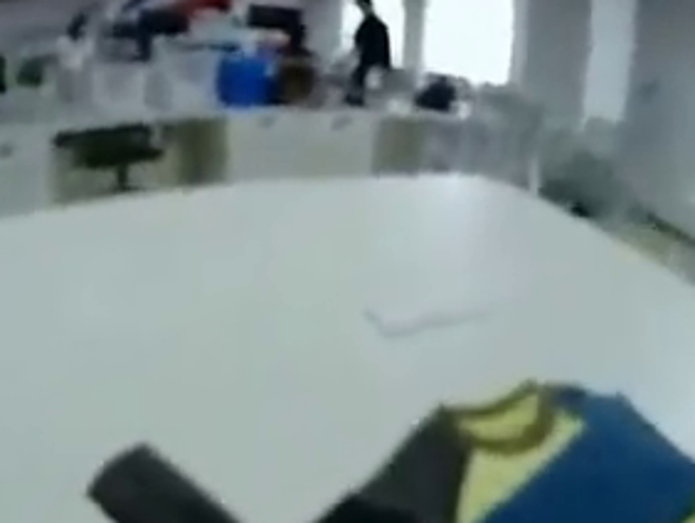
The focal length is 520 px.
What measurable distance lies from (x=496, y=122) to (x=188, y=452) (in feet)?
8.66

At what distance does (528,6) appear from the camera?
14.136ft

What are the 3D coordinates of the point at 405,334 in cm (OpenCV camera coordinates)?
(6.4, 7.7, 56.9)

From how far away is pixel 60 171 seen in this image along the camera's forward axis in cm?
205.7

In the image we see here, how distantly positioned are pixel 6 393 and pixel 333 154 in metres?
2.31

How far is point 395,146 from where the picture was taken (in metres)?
2.92

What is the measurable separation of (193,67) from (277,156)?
579mm

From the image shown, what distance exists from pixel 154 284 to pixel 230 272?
100mm

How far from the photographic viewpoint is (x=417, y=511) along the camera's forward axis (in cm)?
32.9

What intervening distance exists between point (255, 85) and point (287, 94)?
0.17 metres

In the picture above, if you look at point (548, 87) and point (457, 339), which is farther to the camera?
point (548, 87)

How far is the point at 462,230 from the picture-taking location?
0.93 meters

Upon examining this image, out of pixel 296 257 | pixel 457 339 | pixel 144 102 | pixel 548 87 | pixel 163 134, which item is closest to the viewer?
pixel 457 339

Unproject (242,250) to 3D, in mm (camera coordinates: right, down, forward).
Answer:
(-146, -17, 731)

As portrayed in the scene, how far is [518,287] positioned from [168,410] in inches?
20.50

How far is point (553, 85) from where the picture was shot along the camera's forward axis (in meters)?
4.30

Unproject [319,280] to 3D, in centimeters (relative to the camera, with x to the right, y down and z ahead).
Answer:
(-3.6, 2.3, 66.9)

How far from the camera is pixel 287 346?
1.689 ft

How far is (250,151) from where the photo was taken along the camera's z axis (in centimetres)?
237.0

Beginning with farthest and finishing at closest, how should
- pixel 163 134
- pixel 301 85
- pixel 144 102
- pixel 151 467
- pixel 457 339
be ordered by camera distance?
pixel 163 134, pixel 301 85, pixel 144 102, pixel 457 339, pixel 151 467

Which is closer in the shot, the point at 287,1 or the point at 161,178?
the point at 161,178

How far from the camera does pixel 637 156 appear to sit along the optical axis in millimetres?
4545

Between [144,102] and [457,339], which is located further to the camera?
[144,102]
